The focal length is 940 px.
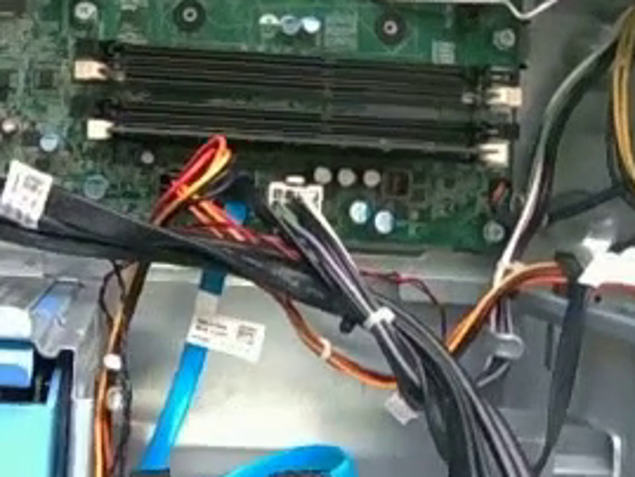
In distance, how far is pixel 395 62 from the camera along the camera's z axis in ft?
1.144

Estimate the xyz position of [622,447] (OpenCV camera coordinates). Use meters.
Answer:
(0.084, 0.058, 0.285)

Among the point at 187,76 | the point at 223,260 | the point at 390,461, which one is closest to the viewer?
the point at 223,260

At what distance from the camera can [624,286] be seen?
286 mm

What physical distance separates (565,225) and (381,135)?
0.086 meters

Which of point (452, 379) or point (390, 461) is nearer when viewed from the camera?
point (452, 379)

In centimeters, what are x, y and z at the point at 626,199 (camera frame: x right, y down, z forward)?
(10.7, -1.5, 35.1)

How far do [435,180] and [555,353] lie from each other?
0.289ft

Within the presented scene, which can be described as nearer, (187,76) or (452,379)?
(452,379)

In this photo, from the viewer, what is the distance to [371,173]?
1.136ft

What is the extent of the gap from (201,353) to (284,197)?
0.061 m

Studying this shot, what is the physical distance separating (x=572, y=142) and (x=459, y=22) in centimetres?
6.5

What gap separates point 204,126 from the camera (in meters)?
0.336

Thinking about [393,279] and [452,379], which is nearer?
[452,379]

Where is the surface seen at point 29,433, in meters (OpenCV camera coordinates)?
(-0.064, 0.043, 0.204)

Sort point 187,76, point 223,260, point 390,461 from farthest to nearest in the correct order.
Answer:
point 390,461
point 187,76
point 223,260

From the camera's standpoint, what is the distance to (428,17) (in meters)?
0.358

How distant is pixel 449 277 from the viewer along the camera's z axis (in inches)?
14.67

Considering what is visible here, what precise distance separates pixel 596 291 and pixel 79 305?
15.3cm

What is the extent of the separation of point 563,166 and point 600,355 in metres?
0.104

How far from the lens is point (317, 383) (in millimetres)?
377

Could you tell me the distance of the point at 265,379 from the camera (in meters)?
0.373

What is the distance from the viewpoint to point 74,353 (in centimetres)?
21.8
